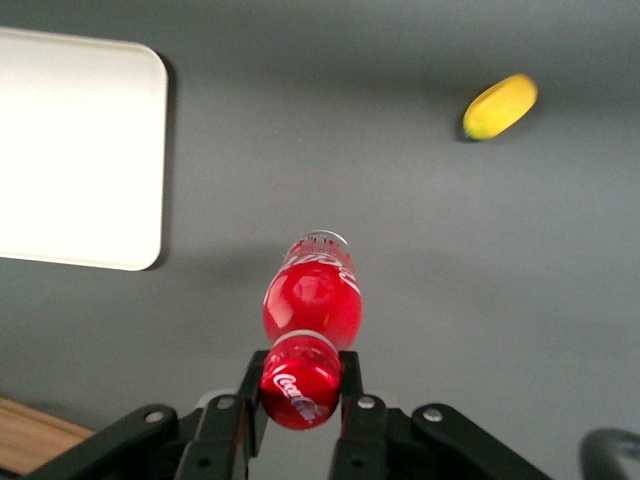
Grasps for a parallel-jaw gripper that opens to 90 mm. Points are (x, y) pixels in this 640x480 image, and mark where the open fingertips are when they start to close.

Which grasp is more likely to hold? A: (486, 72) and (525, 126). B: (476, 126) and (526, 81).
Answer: A

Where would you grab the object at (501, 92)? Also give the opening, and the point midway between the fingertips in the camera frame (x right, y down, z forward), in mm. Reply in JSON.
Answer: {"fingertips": [[477, 86], [507, 133]], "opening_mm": 67, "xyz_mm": [199, -155, 453]}

